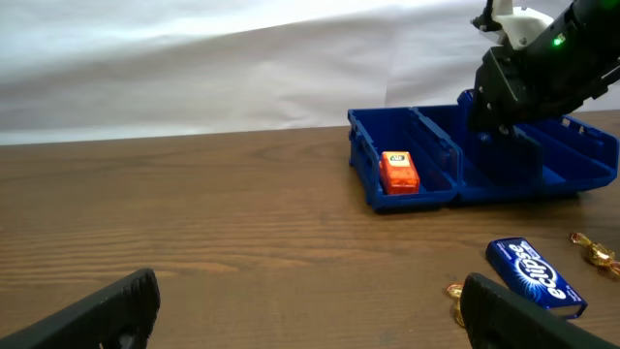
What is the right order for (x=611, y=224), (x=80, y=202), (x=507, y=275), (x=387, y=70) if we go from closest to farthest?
(x=507, y=275) → (x=611, y=224) → (x=80, y=202) → (x=387, y=70)

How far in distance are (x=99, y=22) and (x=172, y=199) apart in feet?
1.092

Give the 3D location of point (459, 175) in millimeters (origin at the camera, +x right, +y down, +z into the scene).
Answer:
(183, 1, 365)

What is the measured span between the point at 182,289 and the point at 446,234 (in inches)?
11.42

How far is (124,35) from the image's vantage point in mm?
522

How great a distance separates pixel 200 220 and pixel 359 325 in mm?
230

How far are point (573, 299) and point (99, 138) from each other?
2.423ft

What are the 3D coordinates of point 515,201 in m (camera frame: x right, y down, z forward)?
(0.276, 0.033, 0.404)

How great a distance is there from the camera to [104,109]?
583 millimetres

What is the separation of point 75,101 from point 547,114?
0.713 m

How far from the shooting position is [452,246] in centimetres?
34.2

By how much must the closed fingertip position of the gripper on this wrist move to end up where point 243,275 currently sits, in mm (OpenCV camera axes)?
(-60, 66, 221)

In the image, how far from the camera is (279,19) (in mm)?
518

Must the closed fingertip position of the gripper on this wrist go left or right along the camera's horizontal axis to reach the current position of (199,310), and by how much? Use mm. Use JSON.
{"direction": "left", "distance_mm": 95}

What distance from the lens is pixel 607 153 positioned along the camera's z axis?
37.6cm

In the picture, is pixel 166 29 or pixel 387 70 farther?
pixel 387 70

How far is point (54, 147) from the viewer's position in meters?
0.589

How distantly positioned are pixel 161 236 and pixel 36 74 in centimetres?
42.7

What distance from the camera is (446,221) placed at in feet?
1.237

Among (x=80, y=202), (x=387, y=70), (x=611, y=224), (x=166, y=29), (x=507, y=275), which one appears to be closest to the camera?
(x=507, y=275)

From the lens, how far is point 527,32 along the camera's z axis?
30.0cm

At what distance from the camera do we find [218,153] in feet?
1.801

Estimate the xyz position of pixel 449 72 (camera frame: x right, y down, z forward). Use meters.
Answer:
(0.271, -0.191, 0.579)

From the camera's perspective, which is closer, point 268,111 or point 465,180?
point 465,180

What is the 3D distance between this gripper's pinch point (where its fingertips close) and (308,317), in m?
0.200

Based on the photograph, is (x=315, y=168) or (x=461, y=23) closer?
(x=315, y=168)

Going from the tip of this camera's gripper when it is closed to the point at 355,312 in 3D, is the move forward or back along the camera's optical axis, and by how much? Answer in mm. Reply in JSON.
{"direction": "forward", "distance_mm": 182}
